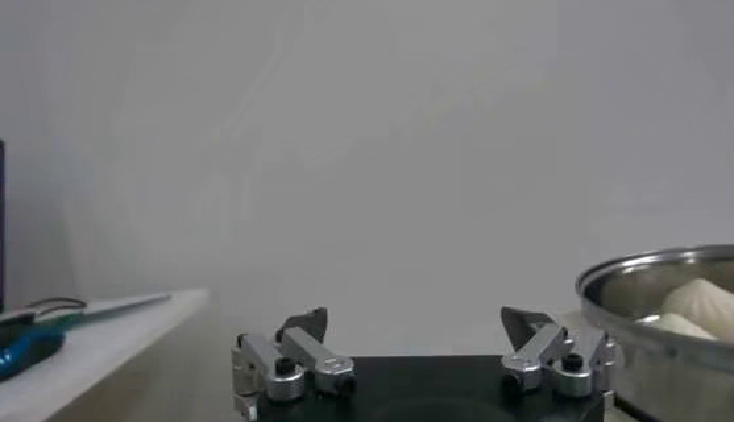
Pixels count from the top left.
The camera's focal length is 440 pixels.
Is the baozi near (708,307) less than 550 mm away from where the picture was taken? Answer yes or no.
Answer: Yes
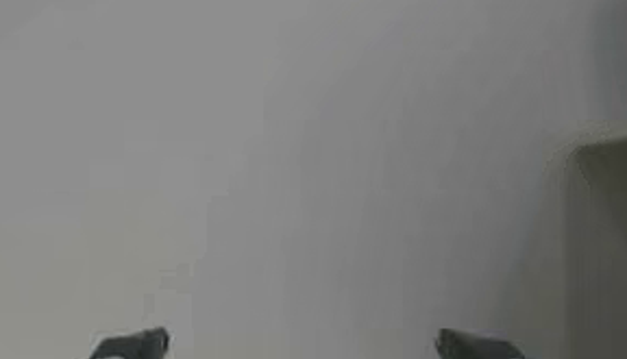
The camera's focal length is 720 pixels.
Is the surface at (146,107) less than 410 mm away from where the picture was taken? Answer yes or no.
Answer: No
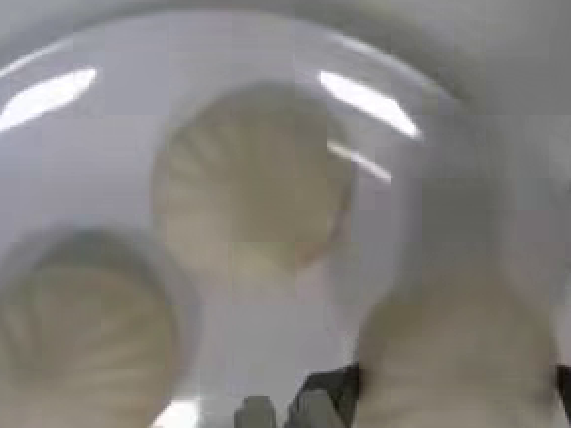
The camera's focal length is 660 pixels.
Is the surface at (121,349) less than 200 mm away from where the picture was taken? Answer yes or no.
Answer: No
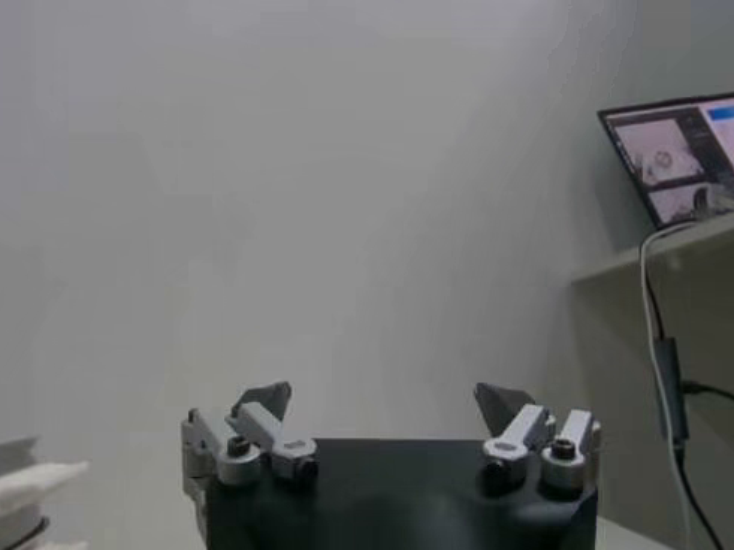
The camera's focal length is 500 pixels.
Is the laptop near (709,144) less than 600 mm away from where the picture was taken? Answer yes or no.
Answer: No
